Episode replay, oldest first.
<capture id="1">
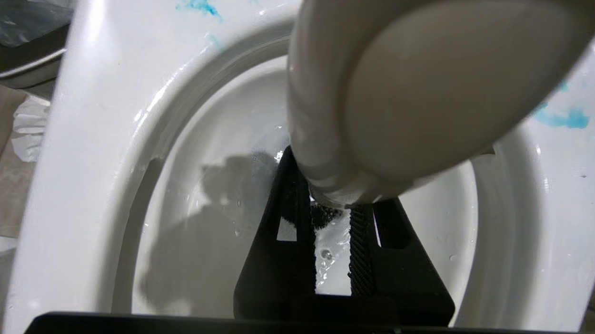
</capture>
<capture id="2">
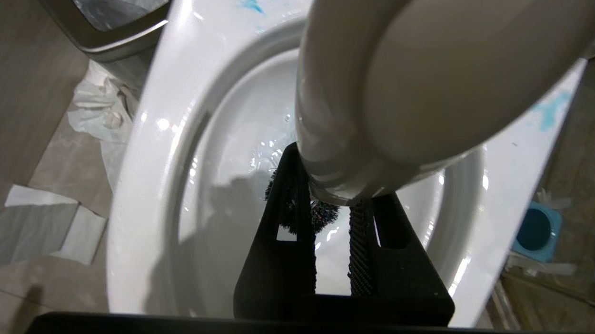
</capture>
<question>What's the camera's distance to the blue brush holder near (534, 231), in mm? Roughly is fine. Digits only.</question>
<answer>586</answer>
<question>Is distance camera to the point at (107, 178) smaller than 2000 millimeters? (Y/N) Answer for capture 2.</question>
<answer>Y</answer>
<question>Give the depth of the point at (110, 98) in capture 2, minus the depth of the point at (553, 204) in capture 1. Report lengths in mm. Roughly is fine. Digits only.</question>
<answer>405</answer>
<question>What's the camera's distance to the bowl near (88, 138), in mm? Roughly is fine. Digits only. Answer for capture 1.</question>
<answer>171</answer>
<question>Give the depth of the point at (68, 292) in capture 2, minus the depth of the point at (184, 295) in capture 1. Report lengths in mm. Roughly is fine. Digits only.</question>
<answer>355</answer>
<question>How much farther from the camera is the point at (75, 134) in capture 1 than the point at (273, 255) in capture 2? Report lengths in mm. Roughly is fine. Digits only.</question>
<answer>88</answer>
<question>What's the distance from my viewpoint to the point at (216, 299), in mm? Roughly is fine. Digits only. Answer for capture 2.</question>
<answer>338</answer>
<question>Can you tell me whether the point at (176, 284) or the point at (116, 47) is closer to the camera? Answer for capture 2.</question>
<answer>point at (176, 284)</answer>
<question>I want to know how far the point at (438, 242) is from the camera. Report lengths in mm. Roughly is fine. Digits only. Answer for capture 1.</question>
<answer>302</answer>
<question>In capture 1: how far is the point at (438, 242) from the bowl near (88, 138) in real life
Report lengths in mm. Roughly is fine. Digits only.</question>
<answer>300</answer>
